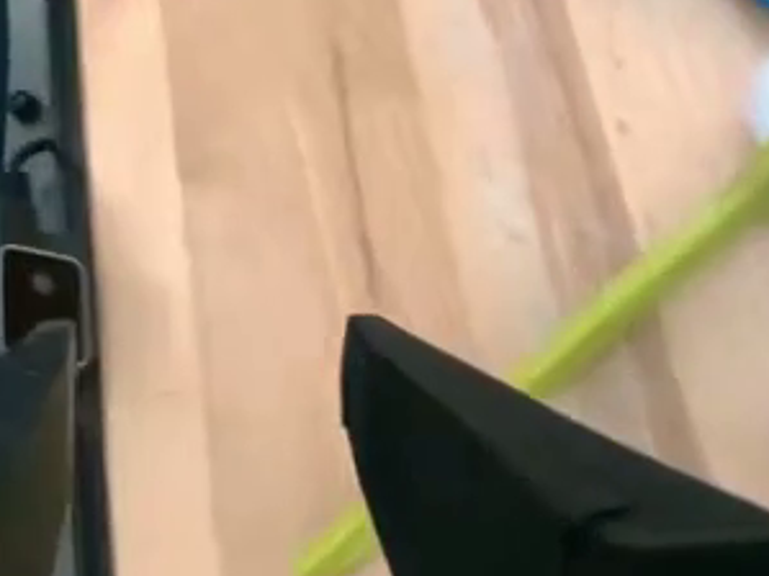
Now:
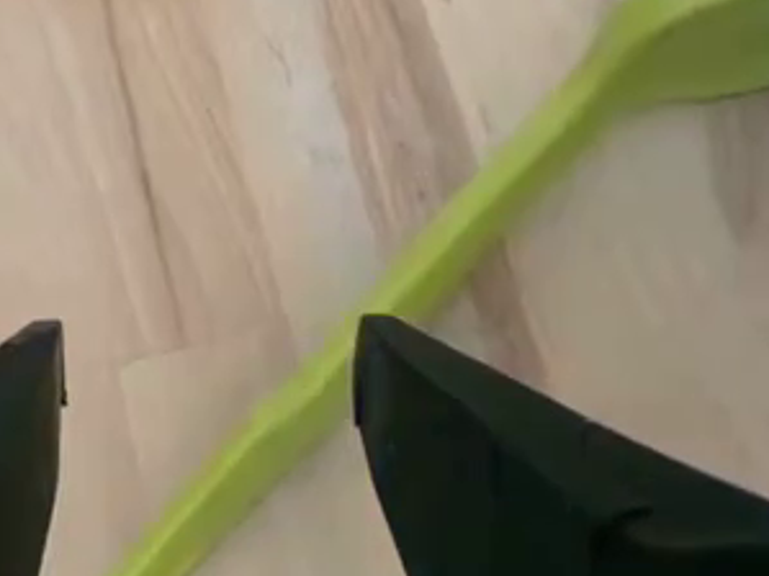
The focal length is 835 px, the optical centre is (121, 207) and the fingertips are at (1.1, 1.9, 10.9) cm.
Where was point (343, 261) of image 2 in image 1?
[526, 315]
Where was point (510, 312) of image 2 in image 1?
[661, 363]
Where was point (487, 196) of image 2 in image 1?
[647, 276]
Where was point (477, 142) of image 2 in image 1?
[641, 237]
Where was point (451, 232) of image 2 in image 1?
[616, 301]
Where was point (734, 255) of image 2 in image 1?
out of view
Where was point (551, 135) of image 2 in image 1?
[701, 235]
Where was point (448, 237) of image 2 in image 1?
[614, 304]
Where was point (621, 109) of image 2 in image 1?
[756, 221]
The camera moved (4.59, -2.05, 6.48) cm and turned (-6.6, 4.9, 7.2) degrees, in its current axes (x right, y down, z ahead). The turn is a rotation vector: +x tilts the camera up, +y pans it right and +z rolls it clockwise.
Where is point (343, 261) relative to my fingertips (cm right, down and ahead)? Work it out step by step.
In image 1: (526, 315)
Lens distortion: small
With the camera's turn undone = (526, 315) rotated by (6.6, -4.9, -7.2) degrees = (443, 171)
Parallax in x = 443 - 343 = 100 px
Pixels from centre = 443 - 121 = 322 px
Depth = (focal length * move right - pixels from centre * move ahead) / parallax = (835 * 4.59 - 322 * 6.48) / 100 = (3832.65 - 2086.56) / 100 = 1746.09 / 100 = 17.5 cm
Right of the camera = (x - centre x) * depth / focal length = (343 - 121) * 17.5 / 835 = 4.7 cm
Down from the camera = (y - centre y) * depth / focal length = (261 - 207) * 17.5 / 835 = 1.1 cm
From the fingertips = (right, down, depth) - fingertips = (4.7, 1.1, 17.5) - (1.1, 1.9, 10.9) = (3.6, -0.8, 6.6) cm
Would closing now pinch that exact spot? no
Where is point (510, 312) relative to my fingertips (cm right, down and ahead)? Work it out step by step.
In image 1: (661, 363)
Lens distortion: small
With the camera's turn undone = (661, 363) rotated by (6.6, -4.9, -7.2) degrees = (569, 200)
Parallax in y = 200 - 312 = -112 px
Pixels from centre = 200 - 207 = -7 px
Depth = (focal length * move down - pixels from centre * move ahead) / parallax = (835 * (-2.05) - (-7) * 6.48) / (-112) = (-1711.75 - (-45.36)) / (-112) = -1666.39 / (-112) = 14.9 cm
Right of the camera = (x - centre x) * depth / focal length = (510 - 121) * 14.9 / 835 = 6.9 cm
Down from the camera = (y - centre y) * depth / focal length = (312 - 207) * 14.9 / 835 = 1.9 cm
From the fingertips = (right, down, depth) - fingertips = (6.9, 1.9, 14.9) - (1.1, 1.9, 10.9) = (5.8, 0.0, 4.0) cm
Would closing now pinch that exact spot? no
